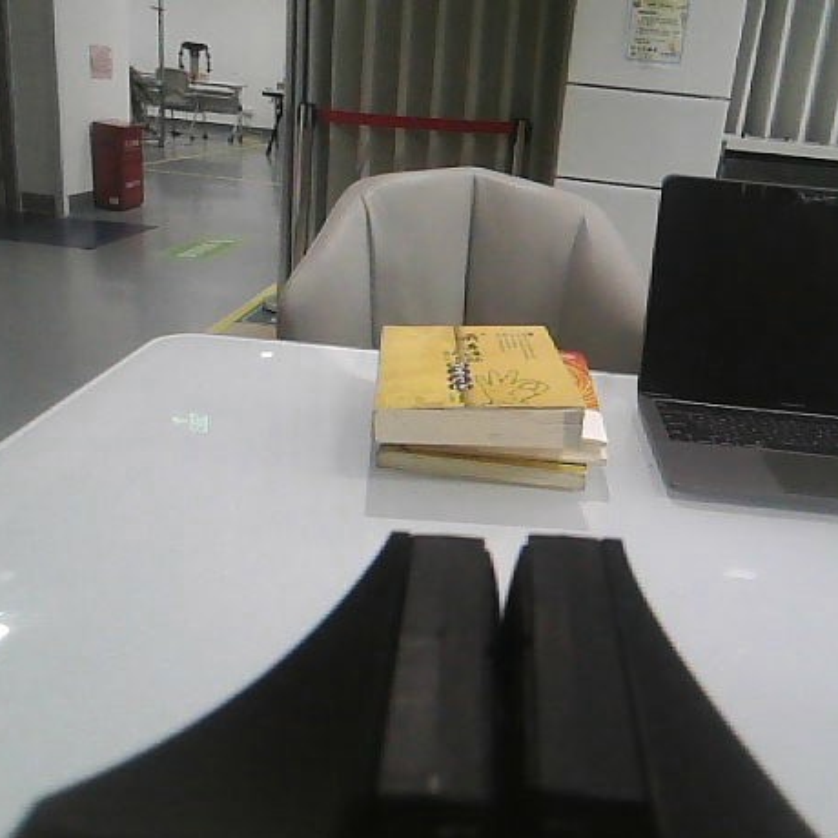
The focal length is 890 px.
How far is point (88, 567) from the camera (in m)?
0.49
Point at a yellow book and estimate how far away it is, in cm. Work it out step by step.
Position in the image: (487, 387)
Edge pixels: (378, 388), (576, 388)
Apparent size = 576 - 378 = 198 px
Actual size ≈ 14.0 cm
Distance from the camera = focal length * actual size / apparent size = 890 * 14.0 / 198 = 62.9 cm
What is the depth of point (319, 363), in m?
0.85
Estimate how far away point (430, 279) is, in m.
1.17
